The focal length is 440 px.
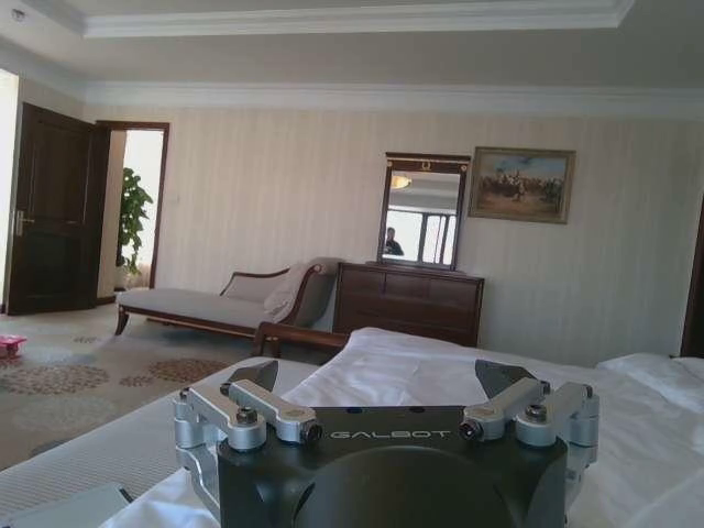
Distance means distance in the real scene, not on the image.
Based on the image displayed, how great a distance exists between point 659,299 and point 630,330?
0.321 metres

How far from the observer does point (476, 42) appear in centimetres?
294.3

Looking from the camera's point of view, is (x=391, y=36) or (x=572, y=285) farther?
(x=572, y=285)

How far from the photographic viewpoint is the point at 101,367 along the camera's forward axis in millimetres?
2910

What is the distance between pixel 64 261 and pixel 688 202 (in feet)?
18.890

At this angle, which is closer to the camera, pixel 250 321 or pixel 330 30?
pixel 330 30

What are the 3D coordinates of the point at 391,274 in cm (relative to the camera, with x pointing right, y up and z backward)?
(29.8, -3.5, -343.6)

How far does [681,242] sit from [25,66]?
19.554ft

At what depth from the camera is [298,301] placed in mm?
3363

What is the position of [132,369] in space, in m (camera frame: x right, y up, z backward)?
(-1.513, -0.679, -2.952)

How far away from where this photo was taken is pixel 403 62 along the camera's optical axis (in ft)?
11.032

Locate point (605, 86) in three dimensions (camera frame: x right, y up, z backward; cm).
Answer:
(200.2, 146.0, -340.7)

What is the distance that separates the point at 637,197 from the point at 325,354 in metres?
2.878

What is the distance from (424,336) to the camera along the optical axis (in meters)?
3.369

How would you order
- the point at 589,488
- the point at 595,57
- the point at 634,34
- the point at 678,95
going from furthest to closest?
the point at 678,95 > the point at 595,57 > the point at 634,34 > the point at 589,488

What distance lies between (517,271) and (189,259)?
10.395 ft

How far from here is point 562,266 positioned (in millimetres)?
3568

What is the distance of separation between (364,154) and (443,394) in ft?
10.319

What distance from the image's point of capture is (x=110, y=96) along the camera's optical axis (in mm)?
4662

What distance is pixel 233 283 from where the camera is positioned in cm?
420.6

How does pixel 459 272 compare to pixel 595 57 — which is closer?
pixel 595 57

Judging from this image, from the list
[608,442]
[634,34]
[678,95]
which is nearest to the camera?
[608,442]

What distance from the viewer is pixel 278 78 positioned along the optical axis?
13.010 feet
